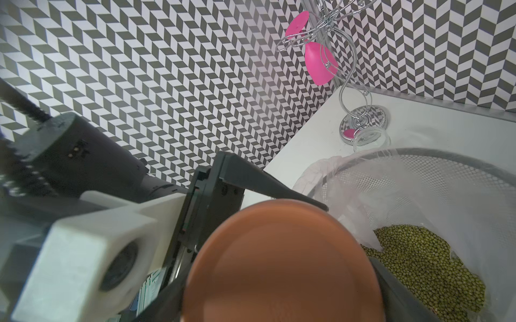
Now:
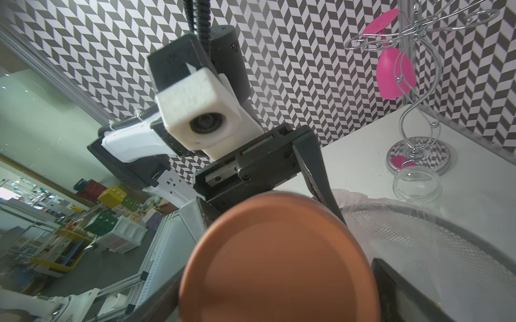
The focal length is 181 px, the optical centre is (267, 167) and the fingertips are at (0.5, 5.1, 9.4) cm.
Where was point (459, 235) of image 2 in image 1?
[415, 155]
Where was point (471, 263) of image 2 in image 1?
[431, 172]
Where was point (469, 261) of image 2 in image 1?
[429, 171]
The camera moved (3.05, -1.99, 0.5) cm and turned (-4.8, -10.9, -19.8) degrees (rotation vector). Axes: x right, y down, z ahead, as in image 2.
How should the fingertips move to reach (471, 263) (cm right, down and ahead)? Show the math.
Match in image 1: (431, 172)
Lens distortion: small, but non-square pixels can throw off triangulation
Estimated depth ~ 16.1 cm
Right of the camera ~ 18.2 cm
Down from the camera ~ 8.0 cm
Offset = (right, down, depth) - fingertips = (18.2, 8.0, 16.1) - (0.5, 5.1, 9.4) = (17.7, 2.9, 6.7) cm
If I closed now, would that point be between the fingertips? no
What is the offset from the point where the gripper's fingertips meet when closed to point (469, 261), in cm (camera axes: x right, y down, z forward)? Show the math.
Match in image 1: (429, 171)
Lens distortion: small, but non-square pixels can throw off triangulation
Estimated depth ~ 16.2 cm
Right of the camera ~ 18.1 cm
Down from the camera ~ 7.9 cm
Offset = (right, down, depth) - fingertips = (18.1, 7.9, 16.2) - (0.5, 5.1, 9.4) = (17.6, 2.8, 6.8) cm
If I closed now, would that point be between the fingertips? no
